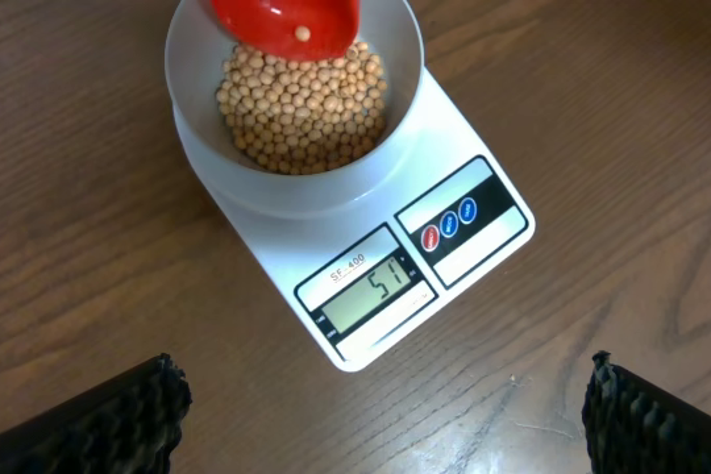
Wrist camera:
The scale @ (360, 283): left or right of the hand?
Left

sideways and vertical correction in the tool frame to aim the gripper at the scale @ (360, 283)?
0.6in left and 2.4in down

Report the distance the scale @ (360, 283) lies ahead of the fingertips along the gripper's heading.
5.6in

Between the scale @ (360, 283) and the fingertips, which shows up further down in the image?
The fingertips

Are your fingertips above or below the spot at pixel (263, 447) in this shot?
Above

